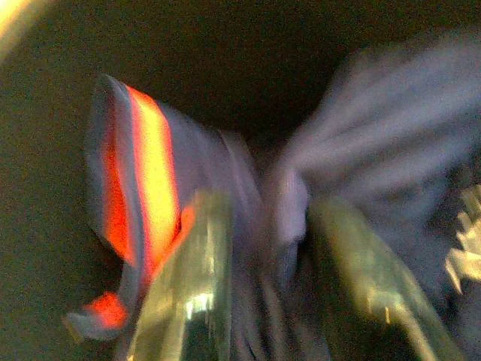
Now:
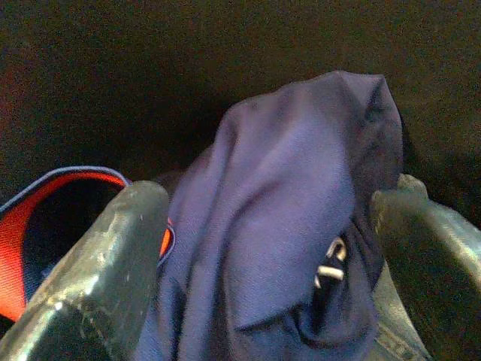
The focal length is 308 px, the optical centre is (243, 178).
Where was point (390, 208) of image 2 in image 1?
on the gripper
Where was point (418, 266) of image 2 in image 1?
on the gripper
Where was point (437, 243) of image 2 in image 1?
on the gripper
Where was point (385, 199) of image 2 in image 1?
on the gripper
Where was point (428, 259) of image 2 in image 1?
on the gripper
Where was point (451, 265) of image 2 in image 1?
on the gripper
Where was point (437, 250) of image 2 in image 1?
on the gripper
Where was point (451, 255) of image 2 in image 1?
on the gripper
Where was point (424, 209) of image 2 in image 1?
on the gripper
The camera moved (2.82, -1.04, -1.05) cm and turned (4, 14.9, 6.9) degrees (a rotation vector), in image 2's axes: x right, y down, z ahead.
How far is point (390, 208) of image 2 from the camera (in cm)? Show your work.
In image 1: it moves with the camera, so can't triangulate
Depth ≈ 8.6 cm
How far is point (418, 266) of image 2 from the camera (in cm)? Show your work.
In image 1: it moves with the camera, so can't triangulate
Depth ≈ 7.6 cm
